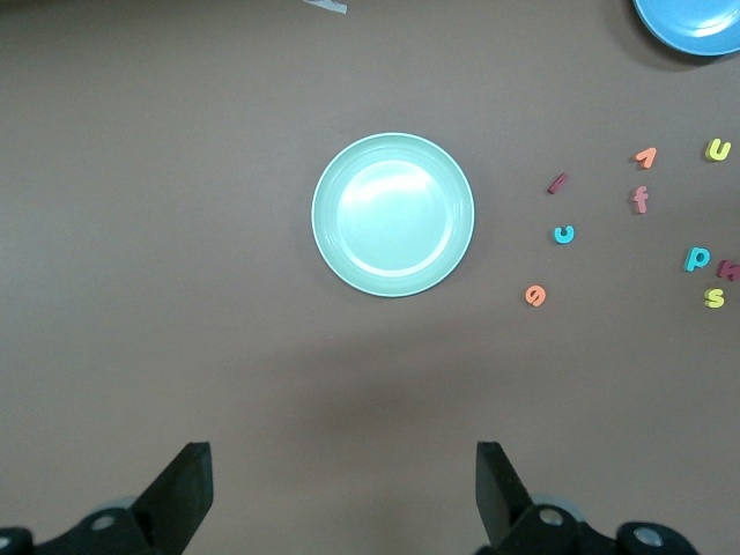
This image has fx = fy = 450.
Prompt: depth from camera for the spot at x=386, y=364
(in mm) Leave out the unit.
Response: 589

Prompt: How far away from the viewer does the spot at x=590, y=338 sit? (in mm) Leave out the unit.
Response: 585

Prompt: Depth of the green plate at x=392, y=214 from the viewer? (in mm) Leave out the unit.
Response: 561

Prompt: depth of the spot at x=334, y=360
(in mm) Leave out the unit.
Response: 588

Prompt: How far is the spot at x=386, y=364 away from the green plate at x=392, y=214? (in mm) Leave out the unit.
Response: 195

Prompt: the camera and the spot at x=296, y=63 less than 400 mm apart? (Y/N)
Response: N

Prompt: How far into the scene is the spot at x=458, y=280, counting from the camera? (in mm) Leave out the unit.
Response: 577

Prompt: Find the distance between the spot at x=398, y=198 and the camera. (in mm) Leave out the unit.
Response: 559

